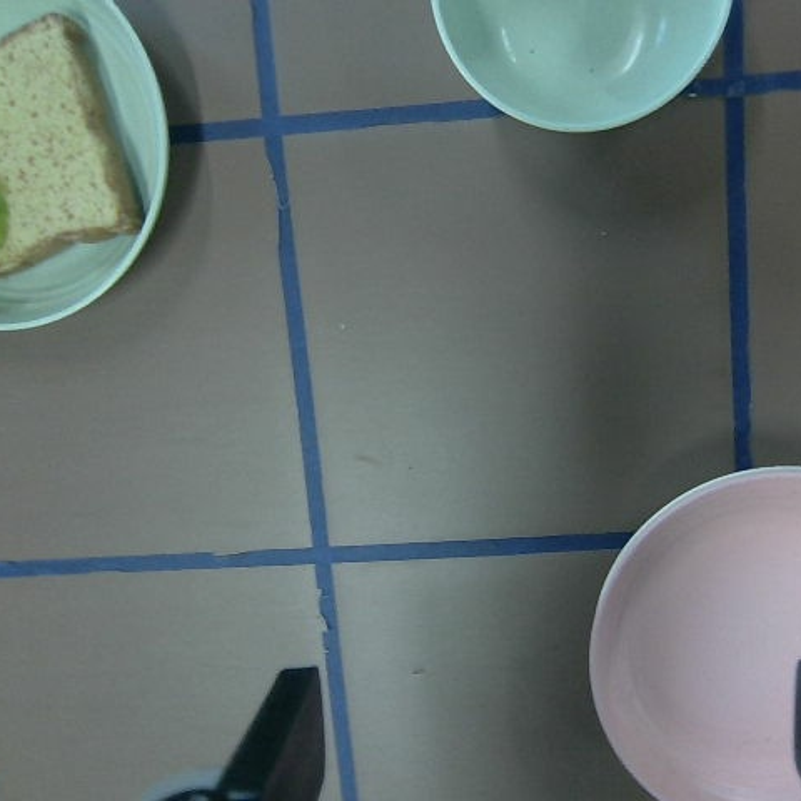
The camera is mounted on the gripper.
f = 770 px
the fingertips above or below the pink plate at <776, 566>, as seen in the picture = below
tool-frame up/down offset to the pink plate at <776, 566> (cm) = 6 down
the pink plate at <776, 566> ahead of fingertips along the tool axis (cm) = 26
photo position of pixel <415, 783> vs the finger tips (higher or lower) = lower
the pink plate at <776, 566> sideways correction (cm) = 14 right
